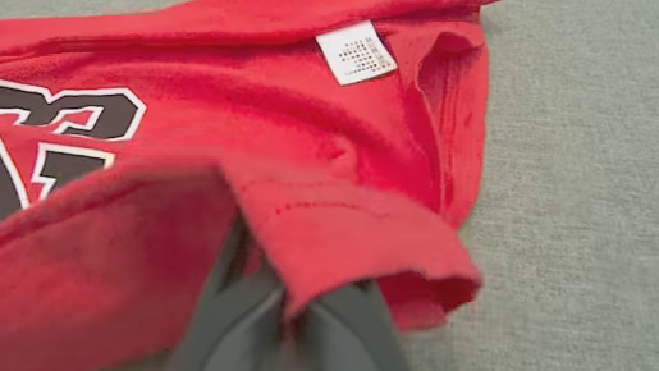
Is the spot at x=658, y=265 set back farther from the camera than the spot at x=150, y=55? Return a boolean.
False

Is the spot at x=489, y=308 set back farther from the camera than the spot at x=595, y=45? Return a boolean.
False

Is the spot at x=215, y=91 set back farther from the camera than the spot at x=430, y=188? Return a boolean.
True

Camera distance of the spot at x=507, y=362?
~18.2 centimeters.

